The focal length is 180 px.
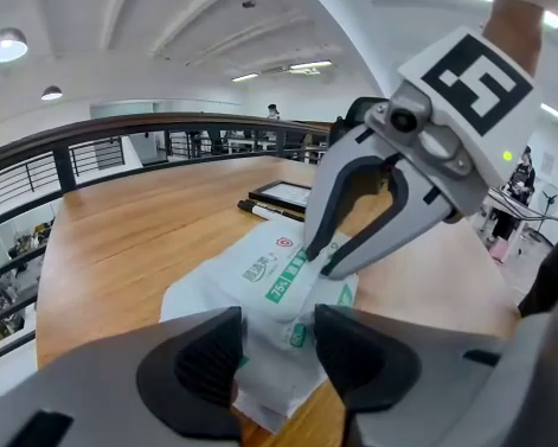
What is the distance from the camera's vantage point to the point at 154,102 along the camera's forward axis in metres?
4.077

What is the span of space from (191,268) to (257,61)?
6.569 metres

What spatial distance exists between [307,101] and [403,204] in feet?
20.951

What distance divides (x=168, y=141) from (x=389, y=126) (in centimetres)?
629.9

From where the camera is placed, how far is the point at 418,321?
0.473 ft

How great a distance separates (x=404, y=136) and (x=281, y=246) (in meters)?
0.133

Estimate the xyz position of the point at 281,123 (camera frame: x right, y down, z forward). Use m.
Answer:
(0.018, -0.727, 1.202)

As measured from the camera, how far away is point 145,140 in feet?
14.833

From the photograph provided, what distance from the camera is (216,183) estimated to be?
48.3 centimetres

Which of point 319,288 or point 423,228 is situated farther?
point 319,288

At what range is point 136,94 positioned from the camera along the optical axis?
3554mm

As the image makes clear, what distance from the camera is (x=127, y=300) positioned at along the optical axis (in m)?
0.136

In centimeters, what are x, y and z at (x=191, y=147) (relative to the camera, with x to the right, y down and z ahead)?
(-251.2, -217.9, 459.2)

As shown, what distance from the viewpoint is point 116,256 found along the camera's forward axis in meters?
0.182

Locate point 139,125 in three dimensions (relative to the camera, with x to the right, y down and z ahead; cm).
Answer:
(-56.2, -39.6, 55.3)

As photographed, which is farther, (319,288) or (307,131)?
(307,131)

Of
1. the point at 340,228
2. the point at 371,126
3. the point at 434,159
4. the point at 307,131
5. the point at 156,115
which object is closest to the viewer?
the point at 434,159

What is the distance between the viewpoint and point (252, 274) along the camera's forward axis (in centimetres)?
13.2

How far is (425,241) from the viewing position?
0.965ft

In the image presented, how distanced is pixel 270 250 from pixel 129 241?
0.216 metres

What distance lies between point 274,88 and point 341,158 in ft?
22.330

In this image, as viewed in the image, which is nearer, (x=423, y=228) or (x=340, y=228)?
(x=423, y=228)

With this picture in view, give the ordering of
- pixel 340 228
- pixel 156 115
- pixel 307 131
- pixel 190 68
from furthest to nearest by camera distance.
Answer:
pixel 190 68 > pixel 307 131 > pixel 156 115 > pixel 340 228
